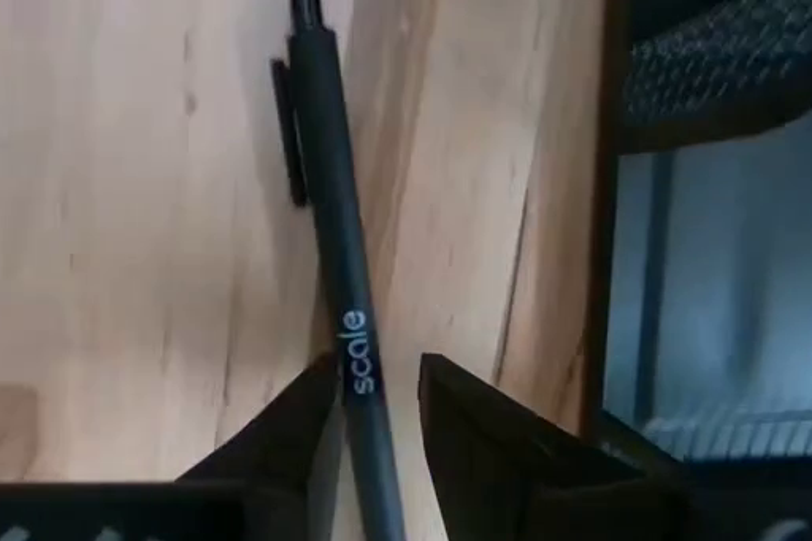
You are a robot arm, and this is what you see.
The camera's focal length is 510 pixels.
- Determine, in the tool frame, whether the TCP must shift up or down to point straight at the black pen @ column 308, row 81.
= up
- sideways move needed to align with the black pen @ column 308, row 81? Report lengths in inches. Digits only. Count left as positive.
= 0.6
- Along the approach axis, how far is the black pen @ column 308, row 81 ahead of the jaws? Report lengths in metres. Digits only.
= 0.011
